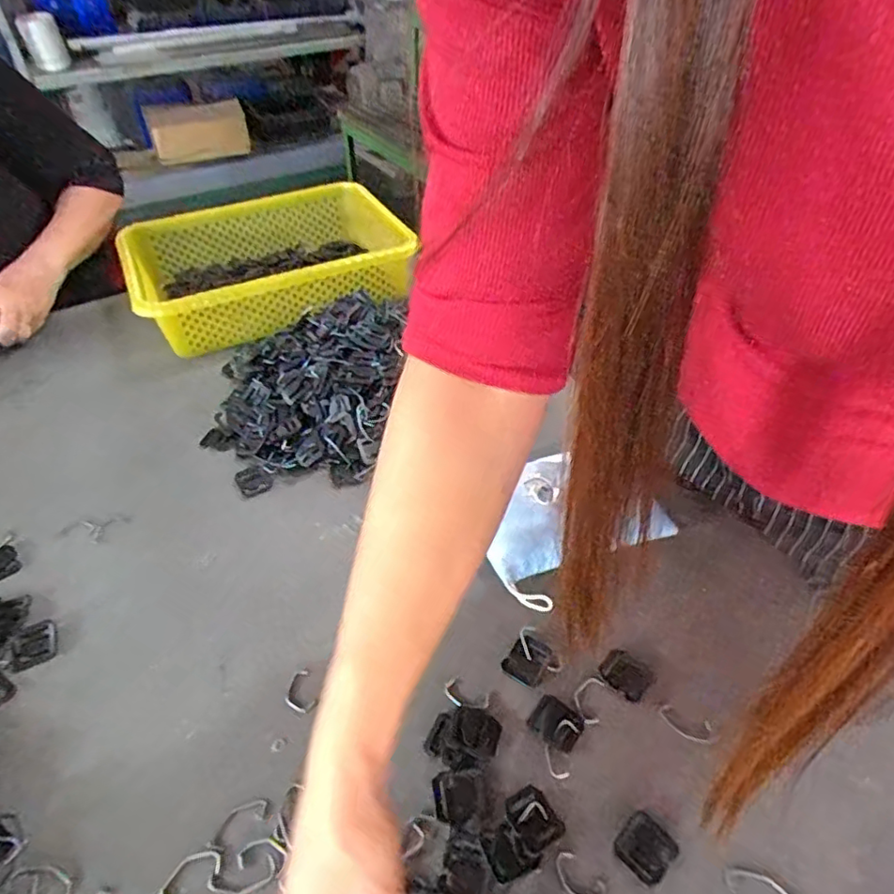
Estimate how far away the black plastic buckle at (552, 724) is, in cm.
41.5
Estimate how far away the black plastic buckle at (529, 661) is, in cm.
44.8
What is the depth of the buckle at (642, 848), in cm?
36.2
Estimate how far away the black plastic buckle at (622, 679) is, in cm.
44.0
